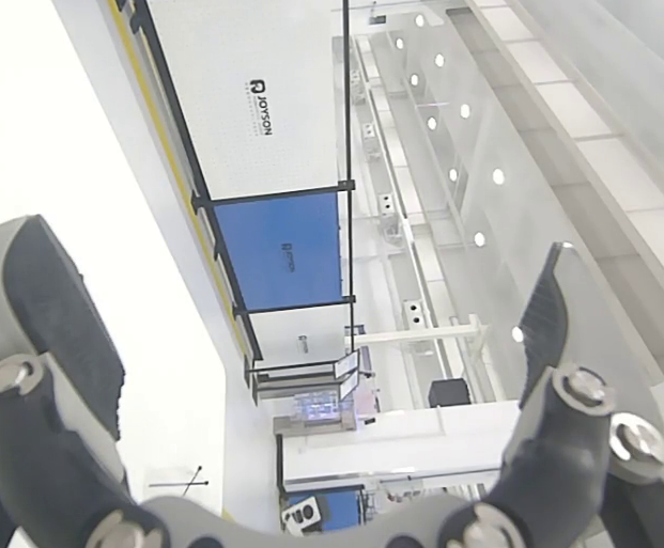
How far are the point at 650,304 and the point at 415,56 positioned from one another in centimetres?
452.0

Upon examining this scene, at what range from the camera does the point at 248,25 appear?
6.916 feet

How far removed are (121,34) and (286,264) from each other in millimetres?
1721

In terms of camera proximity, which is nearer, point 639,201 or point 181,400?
point 181,400

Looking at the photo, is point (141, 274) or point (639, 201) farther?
point (639, 201)

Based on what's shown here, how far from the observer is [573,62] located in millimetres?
4496

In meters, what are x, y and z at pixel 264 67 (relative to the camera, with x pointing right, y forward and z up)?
(-0.330, 2.262, 1.015)

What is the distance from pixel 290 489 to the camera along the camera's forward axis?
418.9 centimetres

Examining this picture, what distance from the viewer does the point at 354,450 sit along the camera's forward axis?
4179mm

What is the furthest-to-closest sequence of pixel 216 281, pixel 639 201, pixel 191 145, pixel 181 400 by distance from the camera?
pixel 639 201
pixel 216 281
pixel 191 145
pixel 181 400

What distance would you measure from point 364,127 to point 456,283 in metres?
2.552

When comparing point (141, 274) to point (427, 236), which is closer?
point (141, 274)

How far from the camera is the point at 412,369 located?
5645 millimetres

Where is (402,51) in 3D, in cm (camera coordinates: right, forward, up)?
(106.1, 696.7, 333.2)

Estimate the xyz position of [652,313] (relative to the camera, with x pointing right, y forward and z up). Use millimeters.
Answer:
(2448, 3901, -278)

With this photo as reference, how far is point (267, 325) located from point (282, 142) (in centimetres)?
155.8

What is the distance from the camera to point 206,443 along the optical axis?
0.818 meters

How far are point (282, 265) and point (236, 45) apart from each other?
1476 mm

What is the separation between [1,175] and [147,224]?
0.278 m

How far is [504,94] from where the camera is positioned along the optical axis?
17.109 ft

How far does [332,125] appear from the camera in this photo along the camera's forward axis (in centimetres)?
253.5

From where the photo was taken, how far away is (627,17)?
3.876 m

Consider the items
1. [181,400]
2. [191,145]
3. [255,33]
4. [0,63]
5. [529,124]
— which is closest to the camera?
[0,63]
